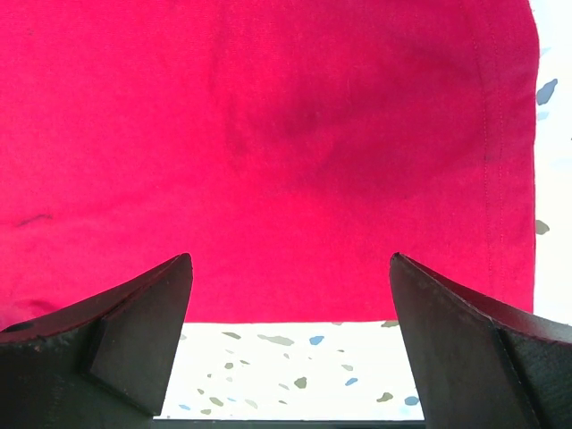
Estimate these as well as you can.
nearest pick (the surface at (527, 320), the surface at (262, 102)) - The surface at (527, 320).
the surface at (386, 135) compared to the surface at (236, 348), nearer - The surface at (386, 135).
the surface at (227, 197) depth from viewpoint - 8.6 inches.
camera depth of the surface at (263, 364) - 12.2 inches.
